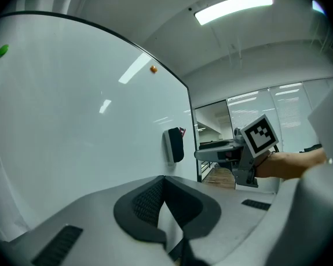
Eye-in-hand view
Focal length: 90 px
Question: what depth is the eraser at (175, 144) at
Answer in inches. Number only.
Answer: 11.0

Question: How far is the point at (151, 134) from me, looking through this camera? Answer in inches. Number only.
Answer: 9.8

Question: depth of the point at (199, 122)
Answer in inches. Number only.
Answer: 104.9

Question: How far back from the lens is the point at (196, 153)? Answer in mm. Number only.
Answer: 224

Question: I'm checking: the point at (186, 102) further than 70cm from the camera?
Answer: No

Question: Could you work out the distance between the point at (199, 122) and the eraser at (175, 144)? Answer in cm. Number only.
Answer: 261.9

